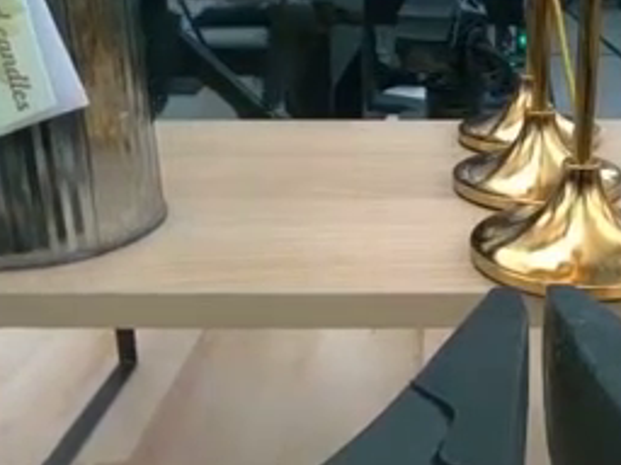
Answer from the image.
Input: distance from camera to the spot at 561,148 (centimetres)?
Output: 28.8 centimetres.
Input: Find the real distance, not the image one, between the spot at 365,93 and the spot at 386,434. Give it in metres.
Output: 1.111 metres.
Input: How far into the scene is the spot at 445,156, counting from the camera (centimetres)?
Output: 34.7 centimetres.
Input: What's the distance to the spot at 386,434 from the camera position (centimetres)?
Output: 6.6 centimetres.
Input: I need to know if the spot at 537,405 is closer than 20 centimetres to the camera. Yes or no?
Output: No.
